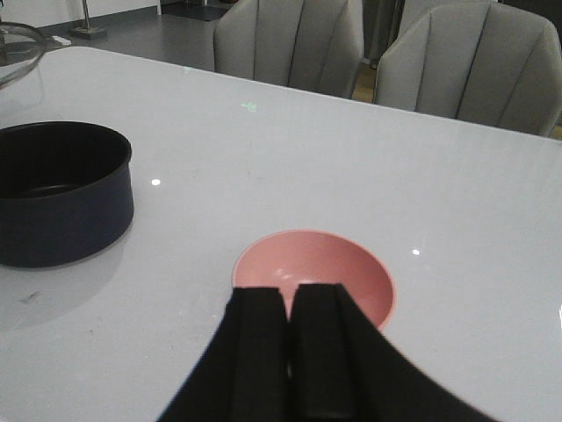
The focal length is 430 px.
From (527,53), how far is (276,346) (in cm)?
127.8

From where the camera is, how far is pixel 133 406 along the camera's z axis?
31.3cm

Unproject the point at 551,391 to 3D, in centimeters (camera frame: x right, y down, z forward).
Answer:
(21.9, 15.3, 34.9)

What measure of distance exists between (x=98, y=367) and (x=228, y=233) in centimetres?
19.6

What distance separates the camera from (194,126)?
2.404 feet

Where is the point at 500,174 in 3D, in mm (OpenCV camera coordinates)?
(336, -39, 661)

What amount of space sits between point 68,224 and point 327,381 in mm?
380

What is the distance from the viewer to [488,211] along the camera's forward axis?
57.1 cm

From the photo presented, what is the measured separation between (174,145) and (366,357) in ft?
2.043

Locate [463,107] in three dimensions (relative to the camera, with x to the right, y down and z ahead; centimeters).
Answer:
(52.3, -26.3, 123.4)

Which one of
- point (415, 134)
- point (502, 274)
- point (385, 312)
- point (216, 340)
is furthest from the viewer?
point (415, 134)

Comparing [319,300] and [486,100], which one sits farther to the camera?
[486,100]

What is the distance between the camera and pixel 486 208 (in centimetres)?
57.5

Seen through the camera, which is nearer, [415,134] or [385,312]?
[385,312]

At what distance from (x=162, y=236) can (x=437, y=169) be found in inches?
16.72

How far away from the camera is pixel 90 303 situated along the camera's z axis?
390mm

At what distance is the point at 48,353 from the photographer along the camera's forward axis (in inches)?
13.54

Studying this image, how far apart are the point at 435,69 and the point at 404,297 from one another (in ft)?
3.174

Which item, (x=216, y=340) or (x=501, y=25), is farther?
(x=501, y=25)

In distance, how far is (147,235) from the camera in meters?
0.475

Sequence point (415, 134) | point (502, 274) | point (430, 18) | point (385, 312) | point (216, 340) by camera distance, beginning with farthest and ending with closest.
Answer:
point (430, 18)
point (415, 134)
point (502, 274)
point (385, 312)
point (216, 340)

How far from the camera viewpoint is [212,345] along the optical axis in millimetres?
83

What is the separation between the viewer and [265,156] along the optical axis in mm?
655
